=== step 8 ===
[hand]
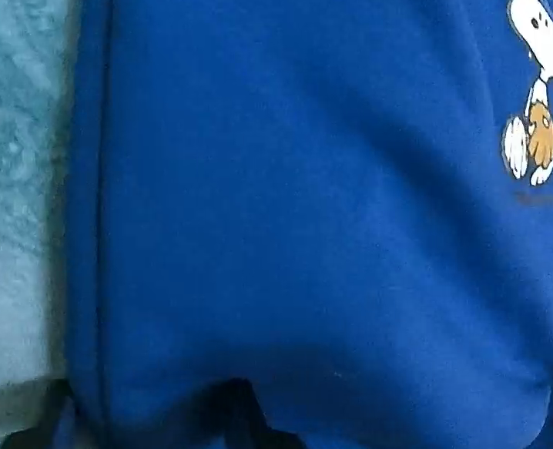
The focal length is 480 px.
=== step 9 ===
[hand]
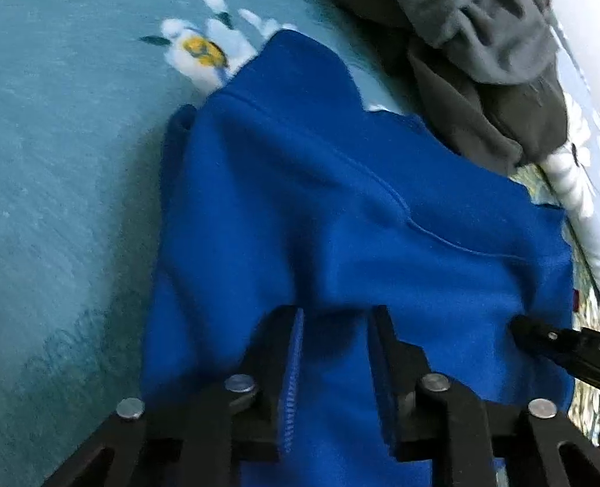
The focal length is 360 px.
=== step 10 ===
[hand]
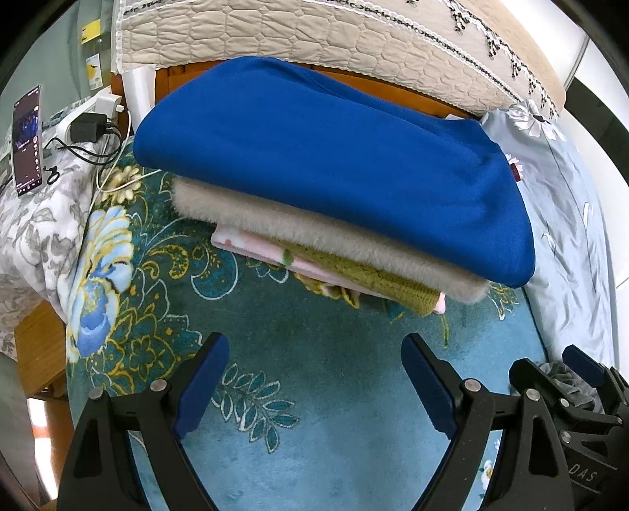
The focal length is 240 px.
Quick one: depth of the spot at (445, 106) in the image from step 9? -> 23.3cm
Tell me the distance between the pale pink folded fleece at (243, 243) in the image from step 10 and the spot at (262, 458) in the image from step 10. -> 22.1cm
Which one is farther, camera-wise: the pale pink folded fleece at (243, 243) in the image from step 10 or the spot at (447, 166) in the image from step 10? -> the pale pink folded fleece at (243, 243) in the image from step 10
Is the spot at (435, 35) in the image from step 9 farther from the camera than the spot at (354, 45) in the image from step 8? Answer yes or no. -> yes
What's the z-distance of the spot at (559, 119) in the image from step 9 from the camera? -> 27.5cm
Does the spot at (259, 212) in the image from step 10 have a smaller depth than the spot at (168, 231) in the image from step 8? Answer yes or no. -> no
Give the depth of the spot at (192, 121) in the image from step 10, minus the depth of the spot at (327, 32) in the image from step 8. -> 2.2cm
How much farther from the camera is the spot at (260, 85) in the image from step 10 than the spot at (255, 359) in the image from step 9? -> 8.4cm
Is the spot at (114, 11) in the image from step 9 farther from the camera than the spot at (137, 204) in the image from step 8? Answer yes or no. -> yes
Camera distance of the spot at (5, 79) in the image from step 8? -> 10.1cm
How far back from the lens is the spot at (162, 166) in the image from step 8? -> 11.1cm
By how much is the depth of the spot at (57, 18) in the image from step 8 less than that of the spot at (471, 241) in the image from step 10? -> 5.1cm
